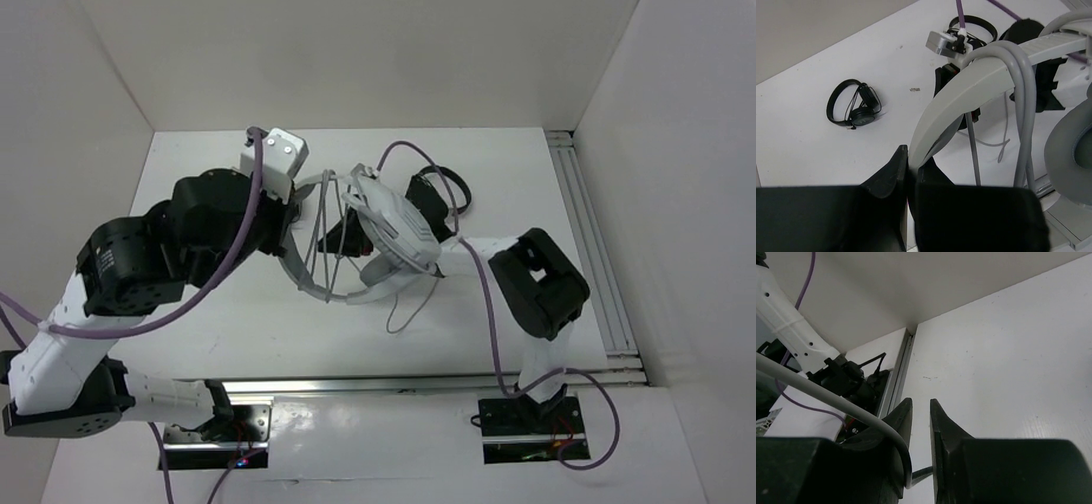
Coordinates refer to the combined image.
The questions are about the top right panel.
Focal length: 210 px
Distance of the headband near (966,89) from camera < 3 cm?
Answer: no
how far apart the surface at (868,37) and the small black headphone near (854,103)
Roughly is fine.
Answer: approx. 25 cm
I'd like to know the distance between the surface at (890,188) and the headband near (966,89). Roughly is fine.
Answer: approx. 5 cm
From the camera, how far is the surface at (956,189)? Roughly is fine.
Answer: approx. 3 cm
In terms of depth, which comes first from the camera: the small black headphone near (854,103) or the surface at (908,168)?
Answer: the surface at (908,168)
